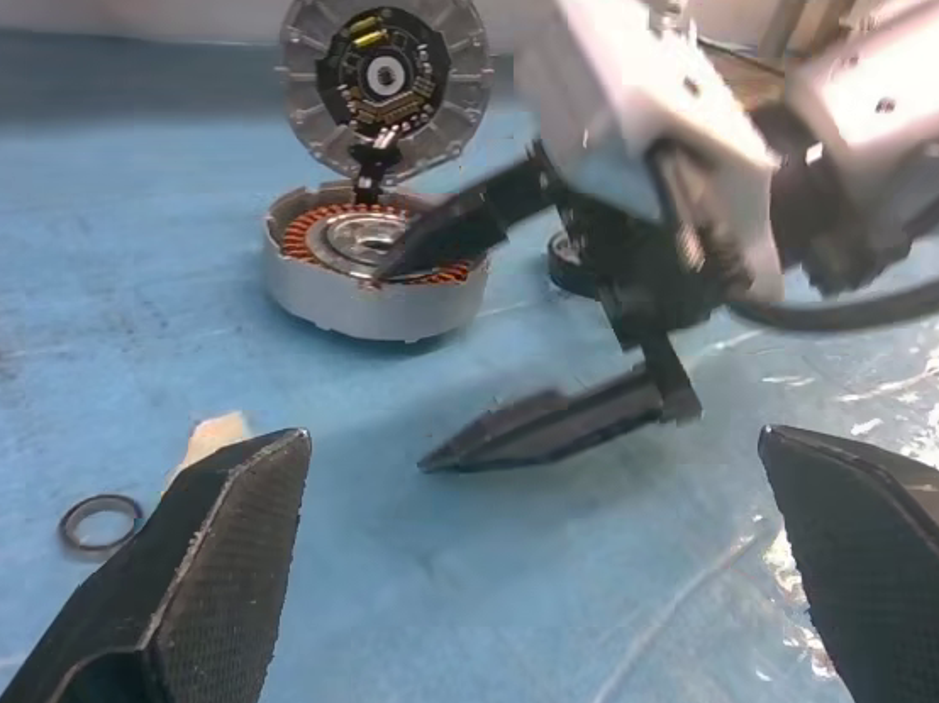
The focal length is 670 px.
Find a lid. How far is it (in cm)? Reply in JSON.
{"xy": [385, 53], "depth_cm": 27.6}
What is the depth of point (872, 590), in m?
0.078
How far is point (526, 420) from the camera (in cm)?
19.9
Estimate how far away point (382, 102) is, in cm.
28.8
